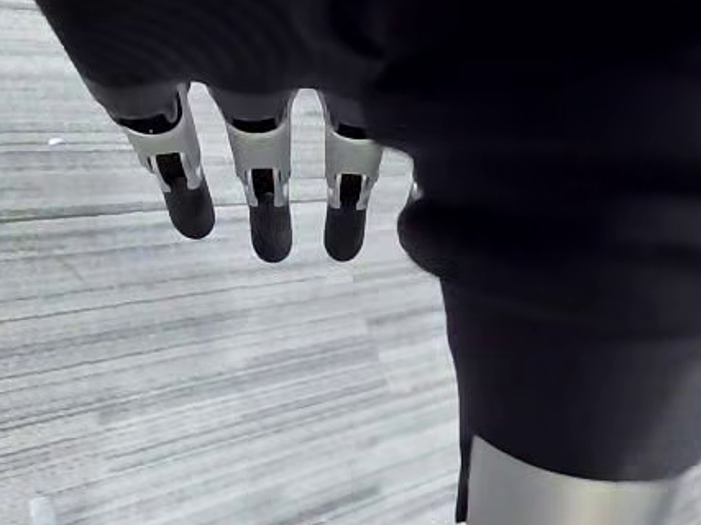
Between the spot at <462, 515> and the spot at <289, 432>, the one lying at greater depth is the spot at <289, 432>.
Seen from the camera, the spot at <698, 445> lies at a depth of 2.4 inches.
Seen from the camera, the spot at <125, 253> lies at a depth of 24.5 inches.
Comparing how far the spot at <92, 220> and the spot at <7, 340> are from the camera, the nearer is the spot at <7, 340>.
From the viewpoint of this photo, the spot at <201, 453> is 22.1 inches away.
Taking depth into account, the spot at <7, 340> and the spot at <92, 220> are 6.6 inches apart.
